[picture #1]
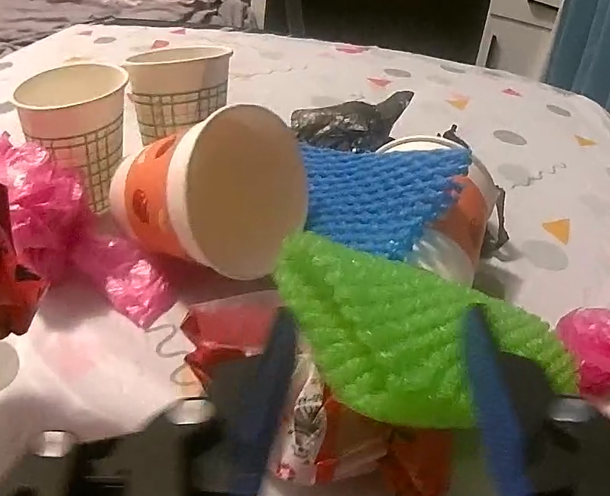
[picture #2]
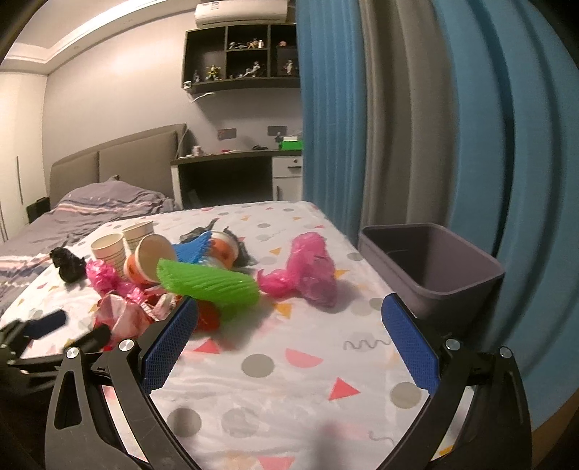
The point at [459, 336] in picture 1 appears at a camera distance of 126 mm.
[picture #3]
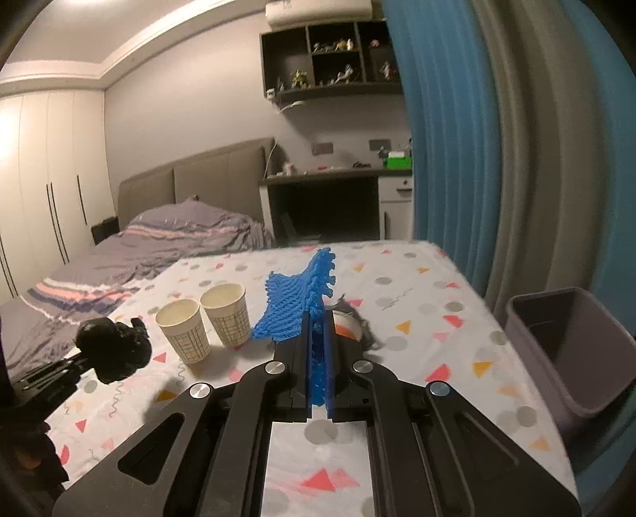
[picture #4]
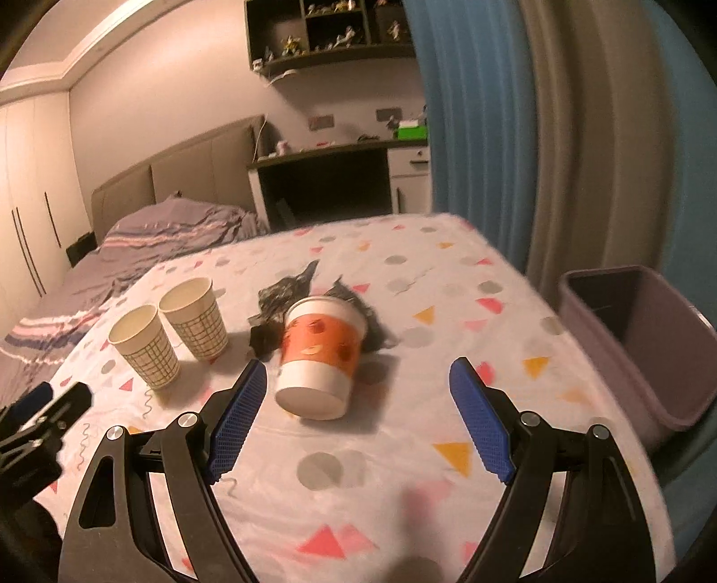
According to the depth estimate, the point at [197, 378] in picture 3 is 272 mm from the camera.
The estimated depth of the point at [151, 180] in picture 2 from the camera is 1550 mm.
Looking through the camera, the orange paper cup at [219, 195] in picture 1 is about 187 mm away.
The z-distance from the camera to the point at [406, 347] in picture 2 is 76 mm.
